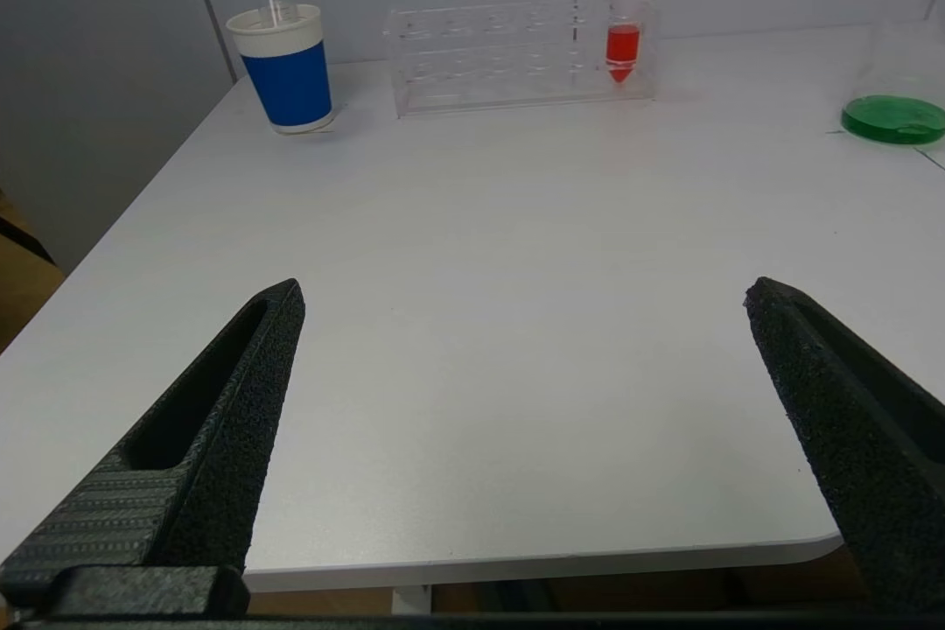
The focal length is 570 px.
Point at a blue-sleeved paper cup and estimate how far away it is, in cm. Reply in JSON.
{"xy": [281, 49], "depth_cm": 46.5}
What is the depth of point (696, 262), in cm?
33.7
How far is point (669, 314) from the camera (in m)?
0.305
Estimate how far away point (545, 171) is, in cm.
43.3
